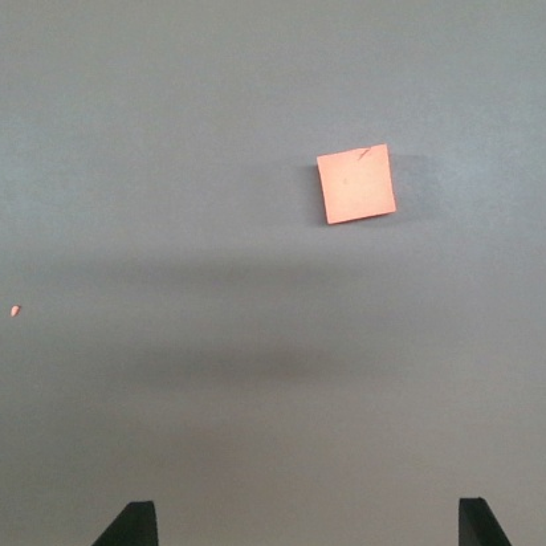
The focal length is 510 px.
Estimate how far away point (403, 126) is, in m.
0.494
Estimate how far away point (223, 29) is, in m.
0.480
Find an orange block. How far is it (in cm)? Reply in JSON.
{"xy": [355, 175], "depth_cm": 45.6}
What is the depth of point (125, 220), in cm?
52.1
